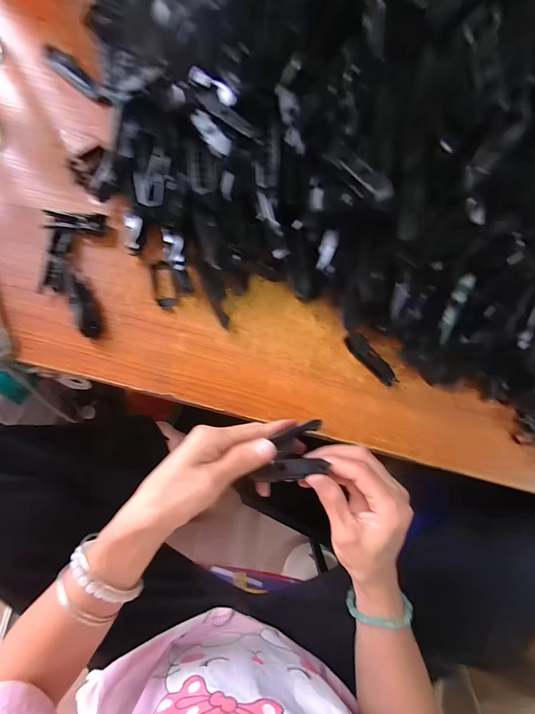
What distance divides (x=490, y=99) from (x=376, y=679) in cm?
49.6

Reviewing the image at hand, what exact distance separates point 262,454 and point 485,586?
907mm

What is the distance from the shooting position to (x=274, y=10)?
0.281 m

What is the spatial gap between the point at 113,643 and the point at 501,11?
700mm

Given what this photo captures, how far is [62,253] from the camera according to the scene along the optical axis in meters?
0.337

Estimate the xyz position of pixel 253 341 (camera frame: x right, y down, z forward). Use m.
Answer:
(-0.015, -0.012, 0.336)

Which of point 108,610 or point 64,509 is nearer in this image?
point 108,610

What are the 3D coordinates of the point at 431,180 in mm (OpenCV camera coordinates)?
(133, -141, 298)

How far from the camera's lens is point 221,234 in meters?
0.320

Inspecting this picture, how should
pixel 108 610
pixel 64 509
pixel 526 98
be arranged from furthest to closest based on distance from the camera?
pixel 64 509 > pixel 526 98 > pixel 108 610

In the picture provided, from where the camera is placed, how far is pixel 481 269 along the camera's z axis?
1.005ft

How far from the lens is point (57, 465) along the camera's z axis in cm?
33.8

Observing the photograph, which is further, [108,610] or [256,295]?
[256,295]

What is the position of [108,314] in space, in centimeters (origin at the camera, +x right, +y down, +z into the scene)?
(-16.3, -4.0, 33.8)

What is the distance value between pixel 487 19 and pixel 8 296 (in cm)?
46.4

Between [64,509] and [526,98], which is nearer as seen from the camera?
[526,98]

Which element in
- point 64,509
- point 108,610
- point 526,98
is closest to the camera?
point 108,610

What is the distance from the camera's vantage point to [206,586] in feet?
1.412

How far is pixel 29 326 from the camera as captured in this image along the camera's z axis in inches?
12.99

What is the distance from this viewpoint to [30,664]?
0.213 meters

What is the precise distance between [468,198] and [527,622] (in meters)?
0.940

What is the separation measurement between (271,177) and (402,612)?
39.4 cm

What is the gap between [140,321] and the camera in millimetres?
338
